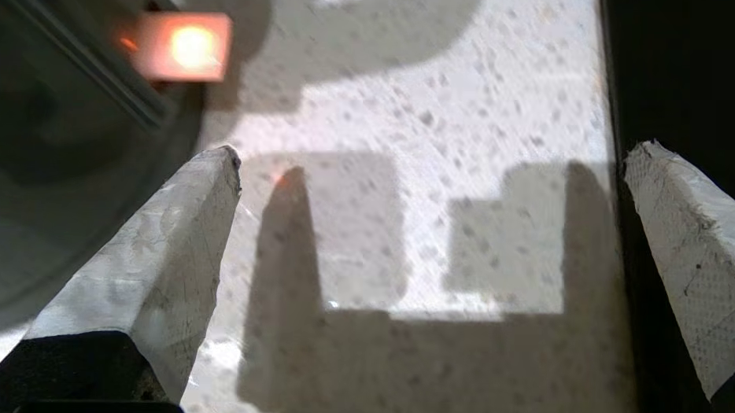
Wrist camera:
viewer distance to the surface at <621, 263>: 13.3 centimetres
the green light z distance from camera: not visible
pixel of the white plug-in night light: not found
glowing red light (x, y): <186, 47>
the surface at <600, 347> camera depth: 12.6 centimetres
